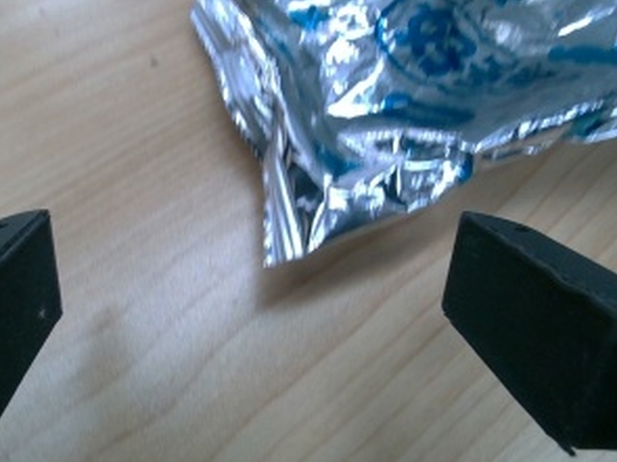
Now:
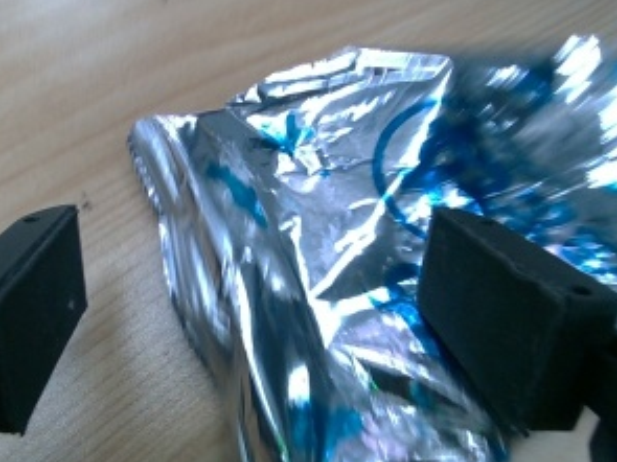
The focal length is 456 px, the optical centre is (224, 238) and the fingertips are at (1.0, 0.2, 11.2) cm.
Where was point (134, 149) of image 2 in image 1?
[195, 16]
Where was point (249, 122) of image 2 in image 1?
[282, 6]
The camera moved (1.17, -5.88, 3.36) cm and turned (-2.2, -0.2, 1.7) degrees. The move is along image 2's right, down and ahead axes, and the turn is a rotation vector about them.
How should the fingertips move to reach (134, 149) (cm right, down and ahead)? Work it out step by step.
Same point in image 1: (195, 16)
Lens distortion: small
Without the rotation = (195, 16) rotated by (2.2, 0.2, -1.7) degrees = (189, -5)
Disparity in y = -5 − 149 = -154 px
Pixels from centre = -5 − 238 = -243 px
Depth = (focal length × move down − pixels from centre × move ahead) ÷ disparity = (456 × (-5.88) − (-243) × 3.36) ÷ (-154) = (-2681.28 − (-816.48)) ÷ (-154) = -1864.8 ÷ (-154) = 12.1 cm
Right of the camera = (x − centre x) × depth ÷ focal length = (134 − 224) × 12.1 ÷ 456 = -2.4 cm
Down from the camera = (y − centre y) × depth ÷ focal length = (149 − 238) × 12.1 ÷ 456 = -2.4 cm
From the fingertips = (right, down, depth) − fingertips = (-2.4, -2.4, 12.1) − (1.0, 0.2, 11.2) = (-3.4, -2.6, 0.9) cm
Is that point where the fingertips would close? no
